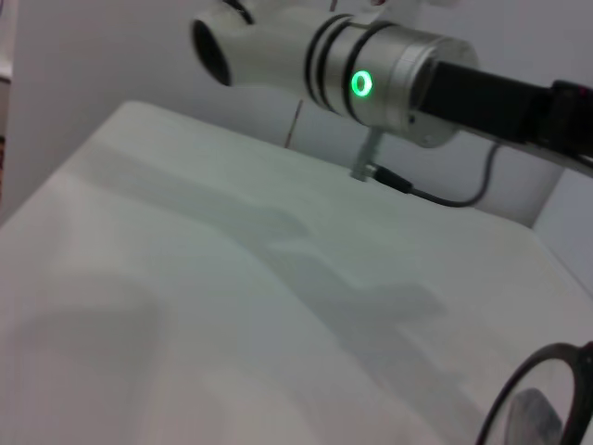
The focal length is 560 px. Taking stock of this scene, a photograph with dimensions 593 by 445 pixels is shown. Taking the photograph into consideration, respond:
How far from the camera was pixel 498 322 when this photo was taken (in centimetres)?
53.6

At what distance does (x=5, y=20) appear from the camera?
176.6 cm

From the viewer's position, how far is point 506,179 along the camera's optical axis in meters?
0.79

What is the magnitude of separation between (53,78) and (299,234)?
17.64 inches

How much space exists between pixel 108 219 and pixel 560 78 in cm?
58.6

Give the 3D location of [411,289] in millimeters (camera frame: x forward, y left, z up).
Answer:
(531, -103, -62)

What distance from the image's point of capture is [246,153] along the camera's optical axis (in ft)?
2.26

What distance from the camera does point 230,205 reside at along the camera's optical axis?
0.55 meters

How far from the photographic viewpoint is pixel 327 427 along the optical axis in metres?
0.34

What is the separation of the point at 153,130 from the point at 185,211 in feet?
0.59

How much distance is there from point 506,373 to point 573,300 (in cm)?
21.9

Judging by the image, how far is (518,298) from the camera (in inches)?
23.40

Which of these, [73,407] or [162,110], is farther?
[162,110]

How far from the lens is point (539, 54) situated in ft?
2.35

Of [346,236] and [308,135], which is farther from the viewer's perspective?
[308,135]

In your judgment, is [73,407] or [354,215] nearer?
[73,407]

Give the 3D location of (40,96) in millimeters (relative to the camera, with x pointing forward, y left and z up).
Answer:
(780, 361, 176)

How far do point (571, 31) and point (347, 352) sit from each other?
0.54 m

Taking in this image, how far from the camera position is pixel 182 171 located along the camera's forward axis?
1.921 feet

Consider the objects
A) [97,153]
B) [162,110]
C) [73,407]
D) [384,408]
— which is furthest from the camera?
[162,110]

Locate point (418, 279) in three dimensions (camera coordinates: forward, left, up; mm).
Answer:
(555, -114, -54)

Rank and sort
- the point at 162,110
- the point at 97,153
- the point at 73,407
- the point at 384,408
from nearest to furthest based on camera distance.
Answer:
the point at 73,407 < the point at 384,408 < the point at 97,153 < the point at 162,110

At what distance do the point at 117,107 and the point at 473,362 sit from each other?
0.58m
